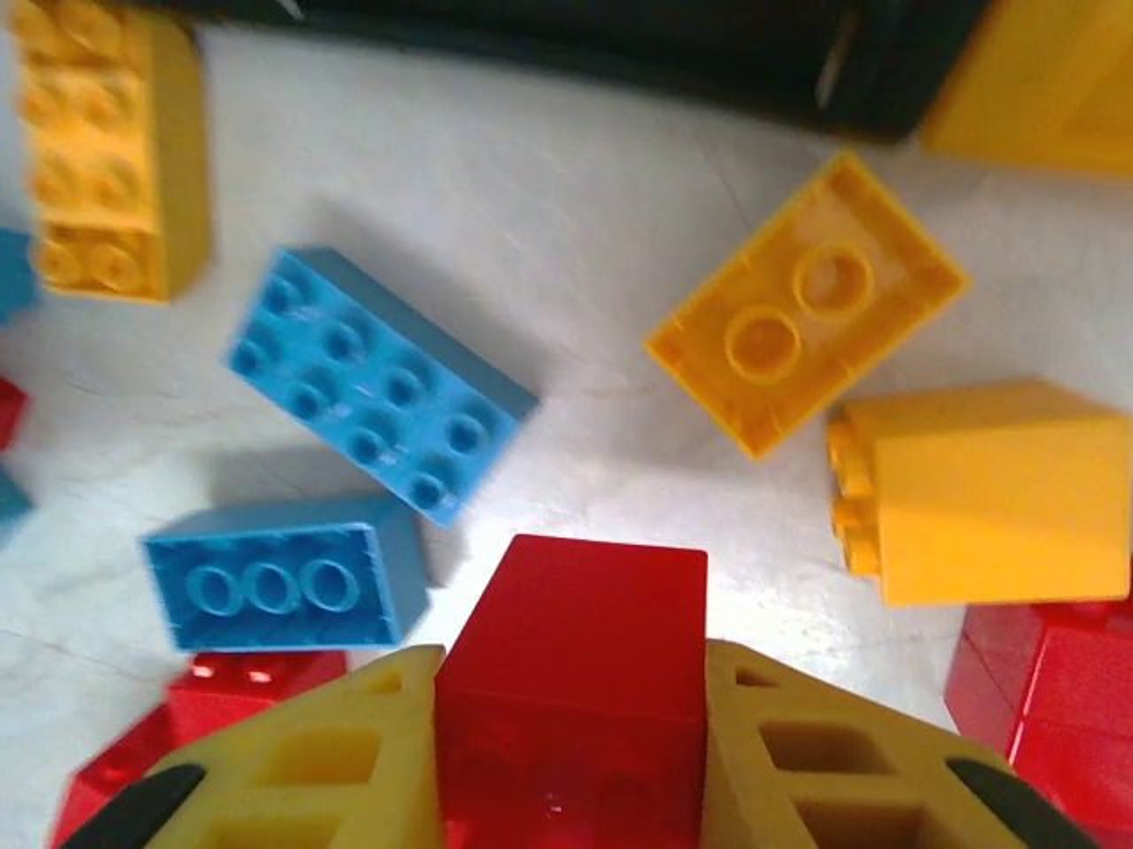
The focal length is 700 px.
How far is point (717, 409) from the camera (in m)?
0.130
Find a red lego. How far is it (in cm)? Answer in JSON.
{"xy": [572, 720], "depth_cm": 7.0}
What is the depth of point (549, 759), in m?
0.071
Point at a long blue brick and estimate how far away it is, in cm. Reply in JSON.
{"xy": [331, 345], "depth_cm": 14.7}
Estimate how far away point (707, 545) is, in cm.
16.2
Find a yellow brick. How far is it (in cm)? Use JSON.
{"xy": [985, 494], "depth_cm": 11.6}
